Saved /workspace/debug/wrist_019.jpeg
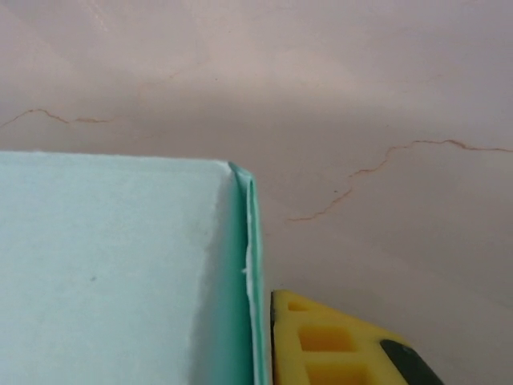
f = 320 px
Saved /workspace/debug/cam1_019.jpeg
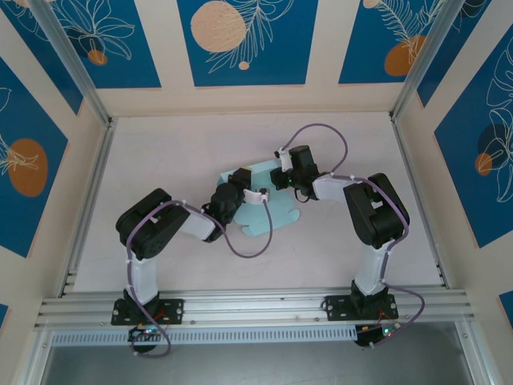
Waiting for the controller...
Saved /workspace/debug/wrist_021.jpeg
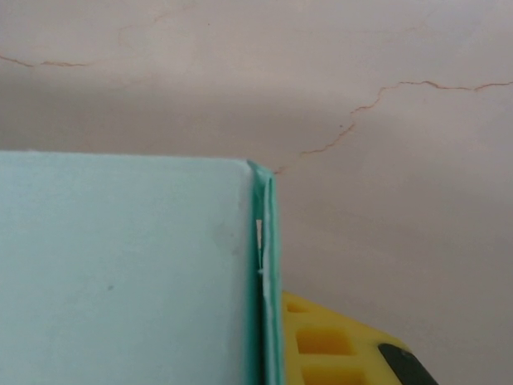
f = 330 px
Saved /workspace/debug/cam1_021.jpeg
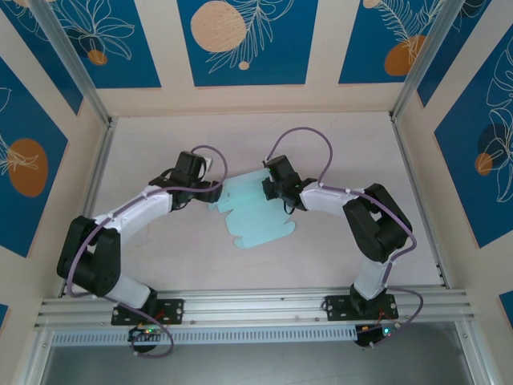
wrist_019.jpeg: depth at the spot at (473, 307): 11.4 cm.
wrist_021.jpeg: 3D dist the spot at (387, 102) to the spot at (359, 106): 1.5 cm.
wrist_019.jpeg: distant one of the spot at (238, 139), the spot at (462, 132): The spot at (238, 139).
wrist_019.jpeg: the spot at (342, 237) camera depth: 13.4 cm.
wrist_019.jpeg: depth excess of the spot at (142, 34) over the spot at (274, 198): 6.5 cm.
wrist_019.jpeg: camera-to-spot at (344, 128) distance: 15.1 cm.
